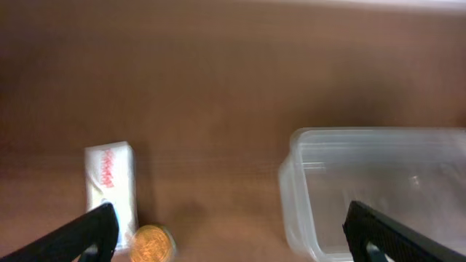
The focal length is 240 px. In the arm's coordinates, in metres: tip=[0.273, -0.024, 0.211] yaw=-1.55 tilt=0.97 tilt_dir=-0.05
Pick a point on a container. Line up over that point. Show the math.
Container: at (394, 168)
Going straight down, the gripper lands at: (215, 246)
Error right in the image ≈ 0.271 m
Error up in the image ≈ 0.110 m
Image right, in the arm's axes = (cos(yaw), sin(yaw)) = (cos(-1.55), sin(-1.55)) = (0.021, -1.000)
Image up, in the arm's axes = (-sin(yaw), cos(yaw)) = (1.000, 0.021)
Move = error right × image right + error up × image up = 0.271 × (0.021, -1.000) + 0.110 × (1.000, 0.021) = (0.116, -0.269) m
Goal = tip + move = (0.273, -0.024) + (0.116, -0.269) = (0.389, -0.293) m
Distance to move = √(0.116² + (-0.269)²) = 0.293 m
Lined up already (within 0.02 m)? 0.293 ≥ 0.02, so no
